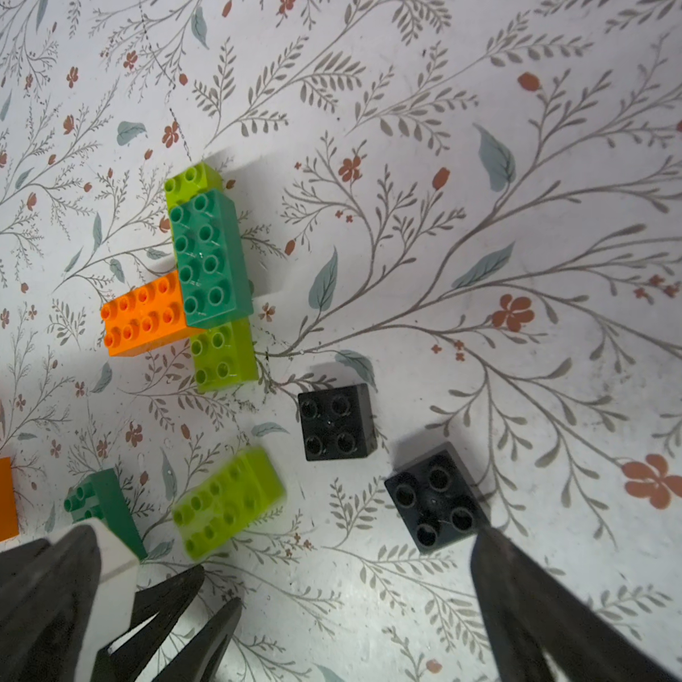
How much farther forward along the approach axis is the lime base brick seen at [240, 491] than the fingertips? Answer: 0.089 m
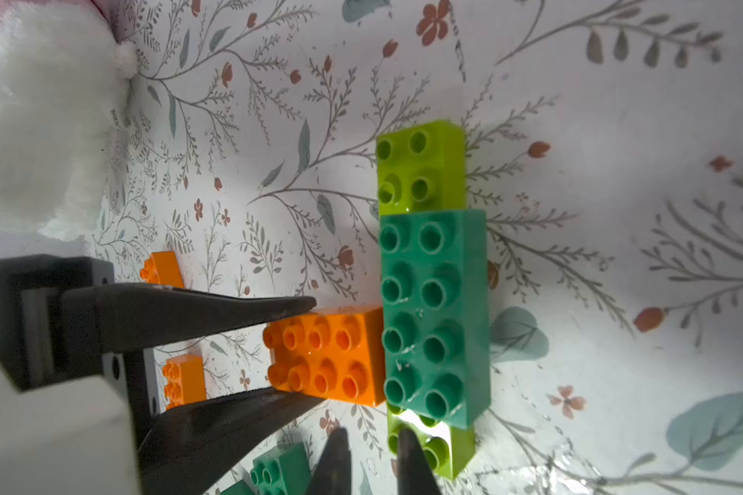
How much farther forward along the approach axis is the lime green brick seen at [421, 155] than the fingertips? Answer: 0.068 m
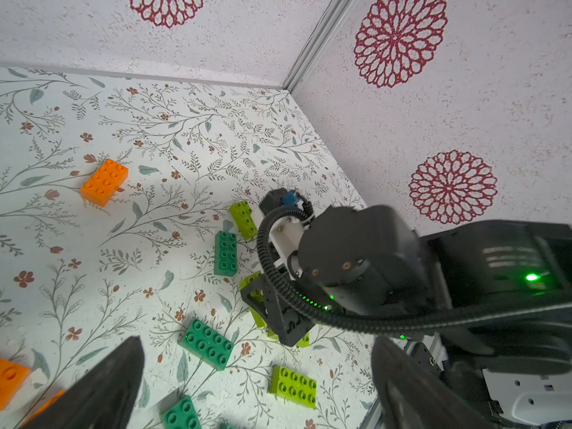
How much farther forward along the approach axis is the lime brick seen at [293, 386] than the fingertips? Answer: 0.130 m
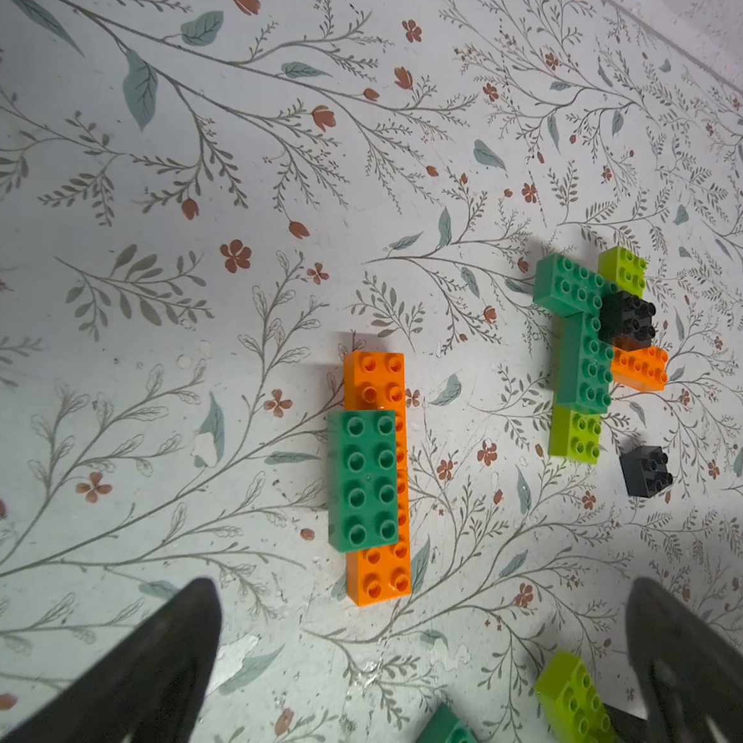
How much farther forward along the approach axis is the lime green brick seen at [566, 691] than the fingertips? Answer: 0.092 m
